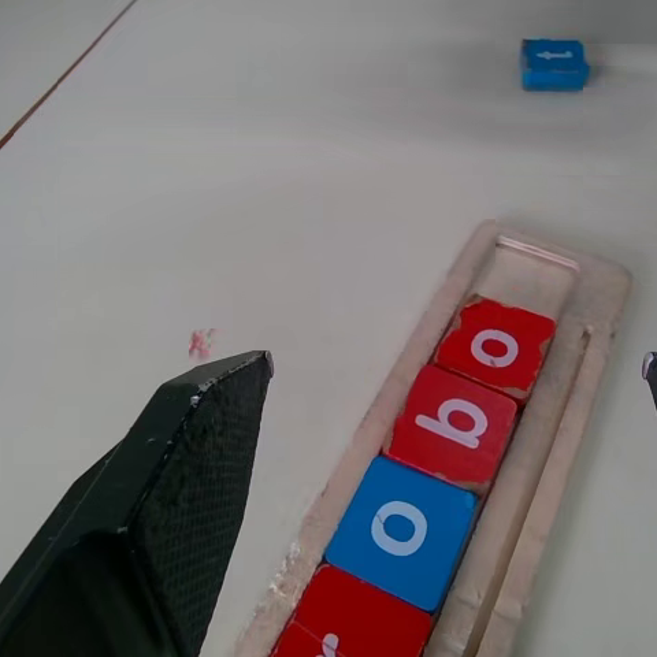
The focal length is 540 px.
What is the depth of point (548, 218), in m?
0.214
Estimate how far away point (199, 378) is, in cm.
8.0
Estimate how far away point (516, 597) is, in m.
0.143
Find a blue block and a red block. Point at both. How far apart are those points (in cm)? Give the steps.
Blue block: at (405, 523), depth ≈ 14.3 cm
Red block: at (497, 342), depth ≈ 17.2 cm
Difference in the image plane ≈ 5.6 cm
Depth difference = 17.2 - 14.3 = 2.9 cm
Distance = √(difference in the image plane² + depth difference²) = √(5.6² + 2.9²) = 6.3 cm
